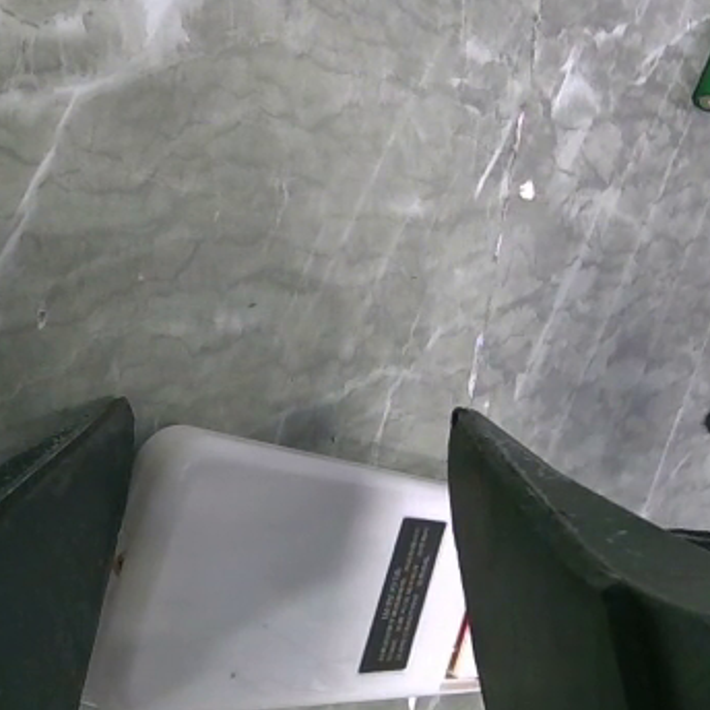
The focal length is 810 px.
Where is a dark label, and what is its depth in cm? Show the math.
Pixel: (405, 591)
Endpoints: (381, 671), (425, 521)
Apparent span = sqrt((425 - 381)**2 + (671 - 521)**2) = 156 px
Physical span ~ 3.6 cm
Depth = focal length * physical span / apparent span = 810 * 3.6 / 156 = 18.7 cm
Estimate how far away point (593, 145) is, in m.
0.246
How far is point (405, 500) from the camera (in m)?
0.183
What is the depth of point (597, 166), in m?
0.250
